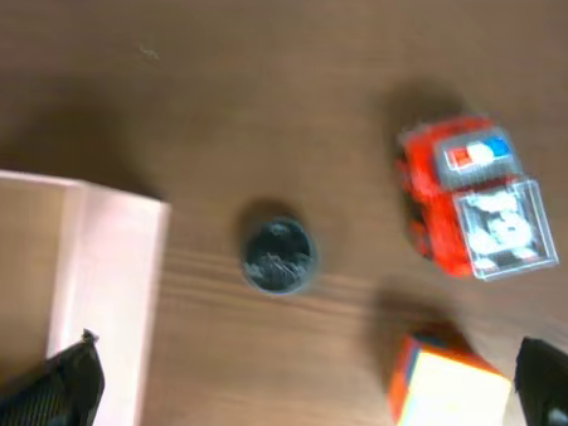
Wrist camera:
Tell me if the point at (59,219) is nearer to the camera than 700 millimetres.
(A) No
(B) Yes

B

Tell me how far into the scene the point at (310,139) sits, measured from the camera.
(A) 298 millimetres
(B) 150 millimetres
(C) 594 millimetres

A

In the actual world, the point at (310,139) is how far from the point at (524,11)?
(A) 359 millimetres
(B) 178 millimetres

B

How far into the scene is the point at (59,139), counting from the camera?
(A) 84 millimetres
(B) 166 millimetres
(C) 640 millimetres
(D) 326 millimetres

D

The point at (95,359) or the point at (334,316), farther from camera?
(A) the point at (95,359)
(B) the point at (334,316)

B

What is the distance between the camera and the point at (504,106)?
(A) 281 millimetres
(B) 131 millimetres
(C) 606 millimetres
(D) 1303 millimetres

A

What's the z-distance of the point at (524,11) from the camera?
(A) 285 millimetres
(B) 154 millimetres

A

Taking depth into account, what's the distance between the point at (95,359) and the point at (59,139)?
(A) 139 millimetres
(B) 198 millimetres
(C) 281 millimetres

C

